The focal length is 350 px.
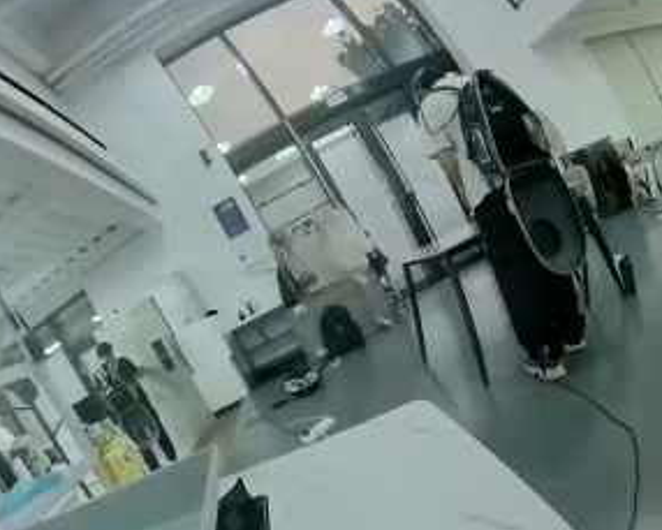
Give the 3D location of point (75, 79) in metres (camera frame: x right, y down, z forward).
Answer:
(-2.945, -2.651, 3.748)

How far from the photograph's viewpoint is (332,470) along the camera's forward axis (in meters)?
0.365

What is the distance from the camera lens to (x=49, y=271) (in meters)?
3.529

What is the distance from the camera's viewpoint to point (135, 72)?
160.90 inches

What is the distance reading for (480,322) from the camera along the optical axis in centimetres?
279.8

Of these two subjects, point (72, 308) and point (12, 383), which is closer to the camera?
point (12, 383)

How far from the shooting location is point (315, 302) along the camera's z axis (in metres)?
3.698

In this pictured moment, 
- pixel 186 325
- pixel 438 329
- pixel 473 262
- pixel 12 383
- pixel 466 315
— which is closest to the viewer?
pixel 12 383

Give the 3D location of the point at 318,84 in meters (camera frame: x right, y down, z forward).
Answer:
(-0.054, -2.314, 4.689)

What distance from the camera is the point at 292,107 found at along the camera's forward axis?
459.3 cm

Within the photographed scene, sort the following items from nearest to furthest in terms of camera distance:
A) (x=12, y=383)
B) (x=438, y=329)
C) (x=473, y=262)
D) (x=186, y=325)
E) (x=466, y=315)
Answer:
(x=12, y=383) < (x=466, y=315) < (x=438, y=329) < (x=186, y=325) < (x=473, y=262)

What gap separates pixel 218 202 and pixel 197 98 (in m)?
1.573

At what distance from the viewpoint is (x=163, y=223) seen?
12.833 ft

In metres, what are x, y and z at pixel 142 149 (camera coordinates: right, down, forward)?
(-2.147, -1.541, 3.978)

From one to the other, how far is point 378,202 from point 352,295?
4.635 feet

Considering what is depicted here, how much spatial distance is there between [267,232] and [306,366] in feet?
5.269

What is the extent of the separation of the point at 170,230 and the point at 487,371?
3.475 meters

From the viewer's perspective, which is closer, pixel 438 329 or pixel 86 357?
pixel 438 329

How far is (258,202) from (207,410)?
100.54 inches

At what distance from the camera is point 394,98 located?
4.824 meters

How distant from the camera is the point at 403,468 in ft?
1.072

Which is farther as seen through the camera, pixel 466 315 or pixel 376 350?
pixel 376 350

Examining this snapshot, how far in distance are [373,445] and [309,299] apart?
3404mm
